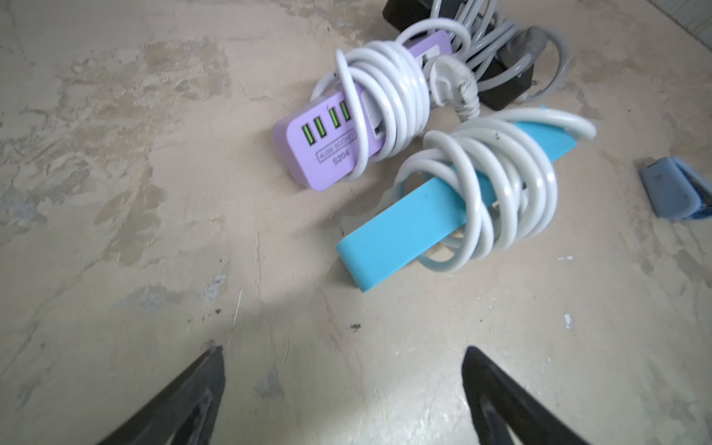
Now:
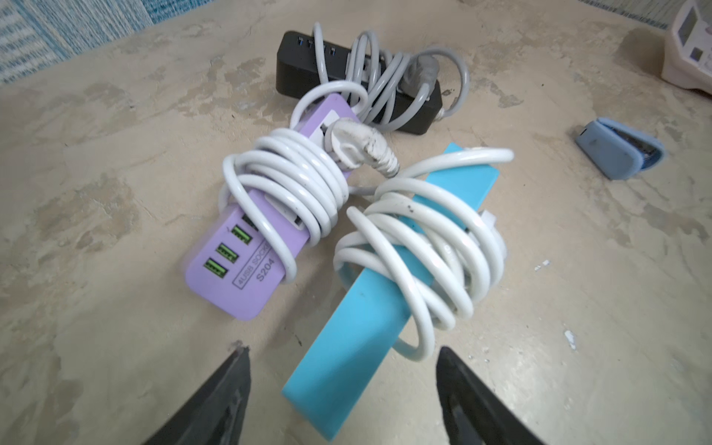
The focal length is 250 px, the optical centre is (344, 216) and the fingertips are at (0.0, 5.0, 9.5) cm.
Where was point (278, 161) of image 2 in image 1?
[387, 64]
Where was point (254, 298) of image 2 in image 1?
[325, 175]
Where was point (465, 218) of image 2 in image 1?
[540, 162]
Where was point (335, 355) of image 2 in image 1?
[392, 230]
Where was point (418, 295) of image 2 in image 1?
[478, 210]
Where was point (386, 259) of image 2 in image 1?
[462, 172]
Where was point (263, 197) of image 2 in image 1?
[360, 93]
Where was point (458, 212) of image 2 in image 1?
[539, 155]
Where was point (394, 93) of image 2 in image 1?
[491, 56]
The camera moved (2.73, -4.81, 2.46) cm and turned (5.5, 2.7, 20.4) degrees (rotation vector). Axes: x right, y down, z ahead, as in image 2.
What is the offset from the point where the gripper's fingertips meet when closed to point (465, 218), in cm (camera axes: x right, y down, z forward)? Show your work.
Same point in image 1: (540, 162)
Lens distortion: small
With the camera's turn undone = (540, 162) rotated by (-5.5, -2.7, -20.4) degrees = (492, 129)
Parallax in y = 129 − 218 = -89 px
Pixels from centre = 129 − 216 = -87 px
Depth = (focal length × move down − pixels from centre × move ahead) / parallax = (250 × (-4.81) − (-87) × 2.46) / (-89) = (-1202.5 − (-214.02)) / (-89) = -988.48 / (-89) = 11.1 cm
Right of the camera = (x − centre x) × depth / focal length = (465 − 344) × 11.1 / 250 = 5.4 cm
Down from the camera = (y − centre y) × depth / focal length = (218 − 216) × 11.1 / 250 = 0.1 cm
Offset = (right, down, depth) − fingertips = (5.4, 0.1, 11.1) − (0.0, 5.0, 9.5) = (5.4, -4.9, 1.6) cm
Would closing now pinch that exact spot? no
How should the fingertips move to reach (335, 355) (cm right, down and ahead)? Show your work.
Same point in image 1: (392, 230)
Lens distortion: small
With the camera's turn undone = (392, 230) rotated by (-5.5, -2.7, -20.4) degrees = (386, 238)
Parallax in y = 238 − 355 = -117 px
Pixels from centre = 238 − 216 = 22 px
Depth = (focal length × move down − pixels from centre × move ahead) / parallax = (250 × (-4.81) − 22 × 2.46) / (-117) = (-1202.5 − 54.12) / (-117) = -1256.62 / (-117) = 10.7 cm
Right of the camera ≈ -0.4 cm
Down from the camera ≈ 5.6 cm
Offset = (right, down, depth) − fingertips = (-0.4, 5.6, 10.7) − (0.0, 5.0, 9.5) = (-0.4, 0.6, 1.2) cm
Would closing now pinch that exact spot? maybe
